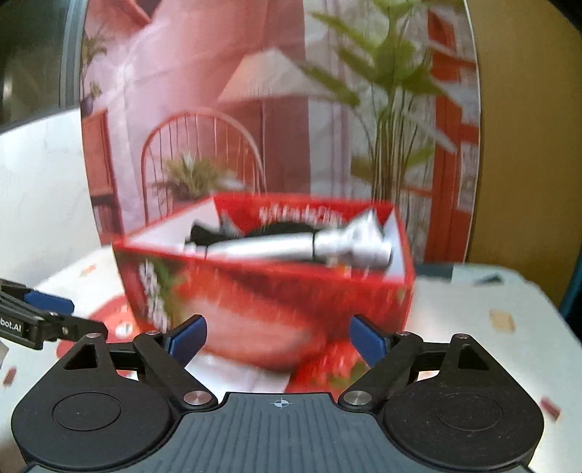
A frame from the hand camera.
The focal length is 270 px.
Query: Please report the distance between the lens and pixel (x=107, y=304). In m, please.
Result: 0.382
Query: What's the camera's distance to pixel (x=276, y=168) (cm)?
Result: 62.5
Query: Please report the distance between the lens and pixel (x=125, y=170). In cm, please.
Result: 76.4
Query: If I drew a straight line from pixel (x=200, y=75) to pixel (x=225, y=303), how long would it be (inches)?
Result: 24.6
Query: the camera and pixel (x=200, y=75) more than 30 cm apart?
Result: Yes
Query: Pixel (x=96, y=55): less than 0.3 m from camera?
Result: No
